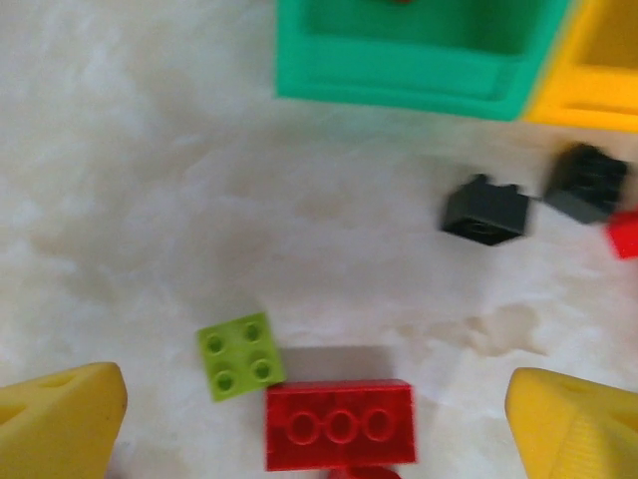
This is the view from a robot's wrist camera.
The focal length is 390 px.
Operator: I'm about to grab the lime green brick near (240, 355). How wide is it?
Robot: 3.2 centimetres
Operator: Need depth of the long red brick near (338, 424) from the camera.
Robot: 16.6 centimetres
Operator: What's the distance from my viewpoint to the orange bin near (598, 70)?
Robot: 17.6 centimetres
